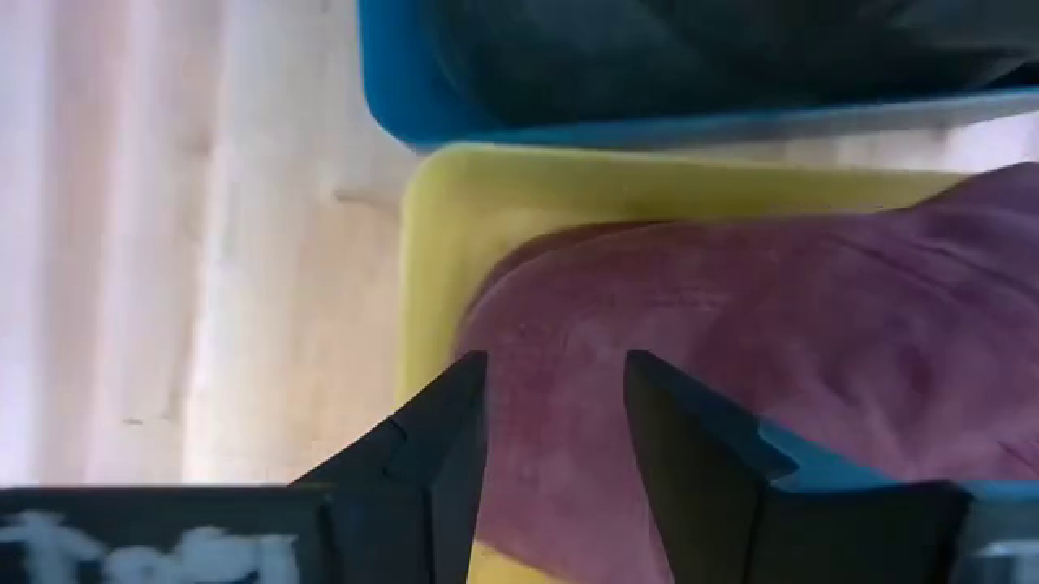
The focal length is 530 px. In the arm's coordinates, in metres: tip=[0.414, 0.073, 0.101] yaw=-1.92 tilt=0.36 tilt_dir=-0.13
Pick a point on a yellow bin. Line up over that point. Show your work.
Yellow bin: pixel (536, 195)
Going straight down, the gripper lands at: (567, 338)
Gap right in the picture ≈ -0.012 m
Gap up in the picture ≈ 0.056 m
Picture right, in the arm's axes = (cos(yaw), sin(yaw)) = (cos(-1.92), sin(-1.92)) = (-0.342, -0.940)
Picture up, in the arm's axes = (-sin(yaw), cos(yaw)) = (0.940, -0.342)
Move = gap right × picture right + gap up × picture up = -0.012 × (-0.342, -0.940) + 0.056 × (0.940, -0.342) = (0.057, -0.008) m
Target = tip + move = (0.414, 0.073) + (0.057, -0.008) = (0.471, 0.065) m
Distance to move = √(0.057² + (-0.008)²) = 0.058 m
Already lined up (within 0.02 m)? 0.058 ≥ 0.02, so no
